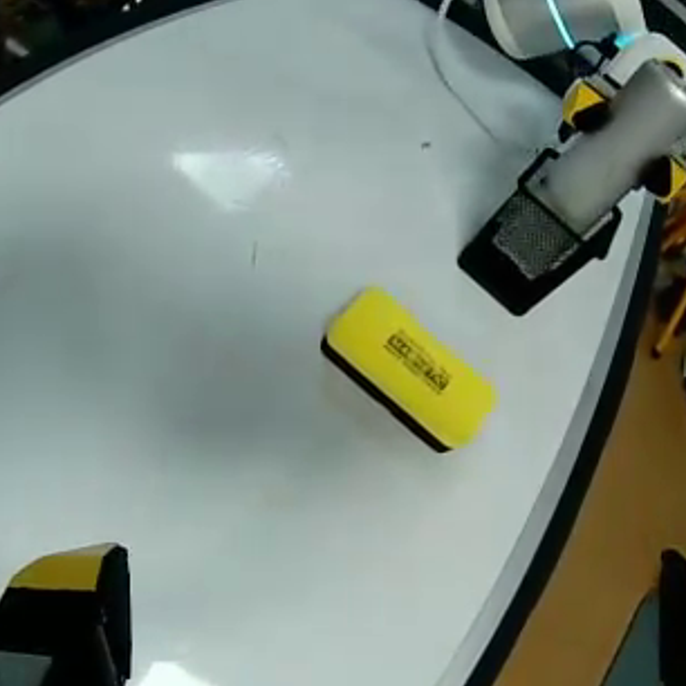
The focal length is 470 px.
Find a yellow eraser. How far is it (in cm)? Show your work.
Pixel: (375, 341)
Opposite edges: (341, 311), (476, 430)
Size in pixels = √((476 − 341)² + (430 − 311)²) = 180 px
Physical size ≈ 11.1 cm
Depth = focal length × physical size ÷ size in pixels = 470 × 11.1 ÷ 180 = 29.0 cm
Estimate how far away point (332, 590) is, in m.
0.238
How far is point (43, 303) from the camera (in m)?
0.237
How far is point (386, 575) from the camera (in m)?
0.253
